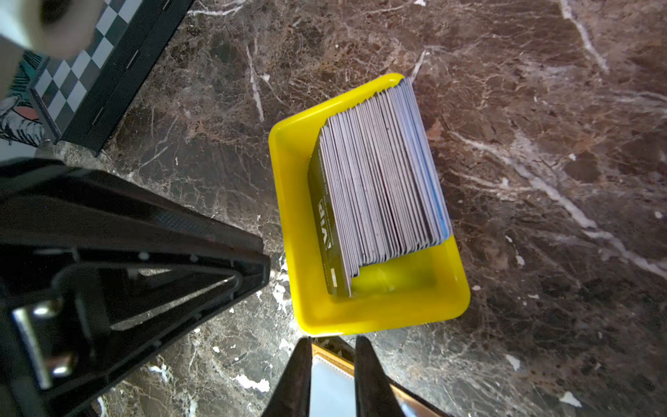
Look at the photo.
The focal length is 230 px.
1. For this frame, decide whether the end effector is aligned with the bright yellow tray seen at (413,290) to within 1 inch.
no
